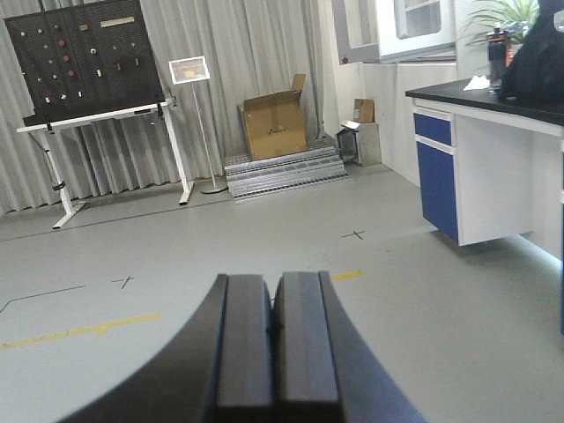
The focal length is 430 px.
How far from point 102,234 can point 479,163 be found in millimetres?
2606

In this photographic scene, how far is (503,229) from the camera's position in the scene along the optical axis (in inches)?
76.70

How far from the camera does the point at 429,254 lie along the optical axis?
2.144 m

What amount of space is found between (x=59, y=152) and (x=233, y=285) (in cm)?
455.1

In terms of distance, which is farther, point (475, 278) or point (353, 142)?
point (353, 142)

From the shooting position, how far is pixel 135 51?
10.947ft

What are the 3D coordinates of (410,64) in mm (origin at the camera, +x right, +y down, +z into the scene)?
(878, -818, 2814)

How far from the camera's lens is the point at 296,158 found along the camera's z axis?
12.445ft

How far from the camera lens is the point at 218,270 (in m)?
2.333

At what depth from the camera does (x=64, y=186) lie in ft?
12.632

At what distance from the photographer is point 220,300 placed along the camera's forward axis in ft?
0.333

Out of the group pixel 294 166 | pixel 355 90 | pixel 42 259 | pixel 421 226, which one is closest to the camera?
pixel 421 226

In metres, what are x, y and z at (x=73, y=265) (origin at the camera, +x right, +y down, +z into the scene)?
(-1.263, 0.465, 2.775)

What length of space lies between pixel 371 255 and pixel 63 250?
84.02 inches

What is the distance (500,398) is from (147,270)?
1857 mm

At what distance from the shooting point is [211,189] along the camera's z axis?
389.0 cm

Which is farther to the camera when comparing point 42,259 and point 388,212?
point 42,259

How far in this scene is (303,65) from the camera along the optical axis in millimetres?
4153

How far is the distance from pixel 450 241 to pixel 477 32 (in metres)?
1.032

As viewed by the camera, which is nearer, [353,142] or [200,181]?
[353,142]

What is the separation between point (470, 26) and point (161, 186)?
3113 millimetres

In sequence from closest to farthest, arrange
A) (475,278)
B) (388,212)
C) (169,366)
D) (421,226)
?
(169,366)
(475,278)
(421,226)
(388,212)

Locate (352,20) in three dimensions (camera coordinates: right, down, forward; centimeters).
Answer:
(53.6, -116.8, 298.5)
